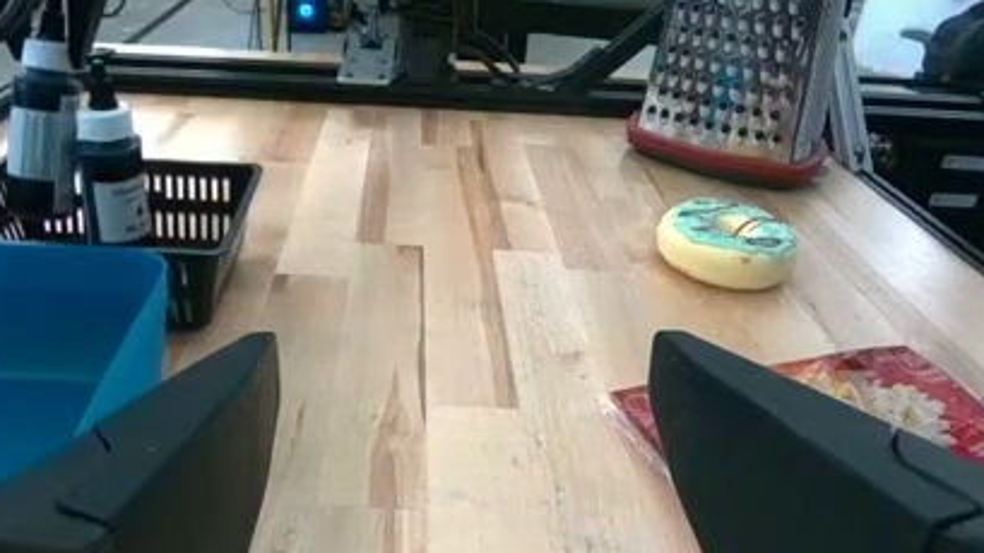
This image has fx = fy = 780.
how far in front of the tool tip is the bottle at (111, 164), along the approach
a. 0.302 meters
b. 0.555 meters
a.

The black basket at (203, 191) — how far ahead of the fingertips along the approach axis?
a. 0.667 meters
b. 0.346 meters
b.

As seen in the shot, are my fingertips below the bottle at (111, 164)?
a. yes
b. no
a.

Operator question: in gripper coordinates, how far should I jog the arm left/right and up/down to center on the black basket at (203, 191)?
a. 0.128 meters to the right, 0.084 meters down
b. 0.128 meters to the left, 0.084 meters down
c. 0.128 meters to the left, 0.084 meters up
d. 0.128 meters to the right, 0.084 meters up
b.

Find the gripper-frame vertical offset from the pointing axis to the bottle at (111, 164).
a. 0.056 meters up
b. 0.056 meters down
b.

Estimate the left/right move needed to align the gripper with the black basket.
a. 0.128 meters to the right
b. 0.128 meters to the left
b.

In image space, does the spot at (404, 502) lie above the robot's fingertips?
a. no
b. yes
a.

